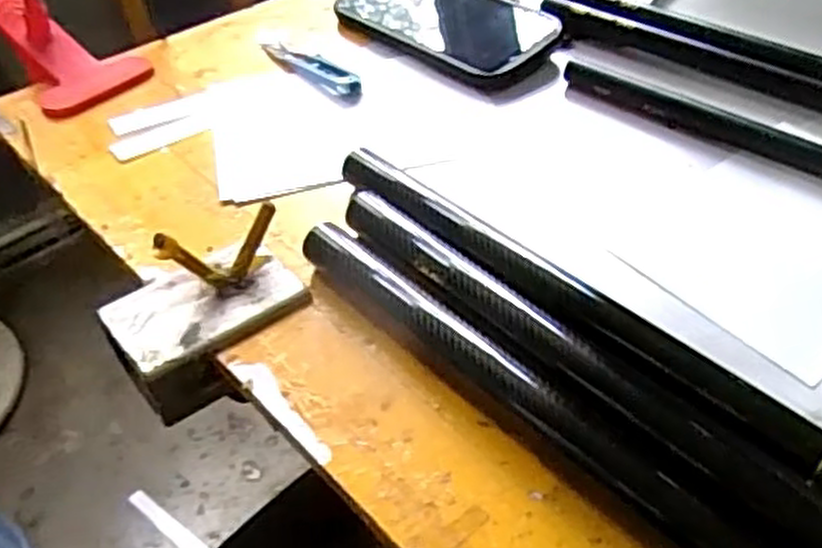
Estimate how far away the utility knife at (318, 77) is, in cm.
51.9
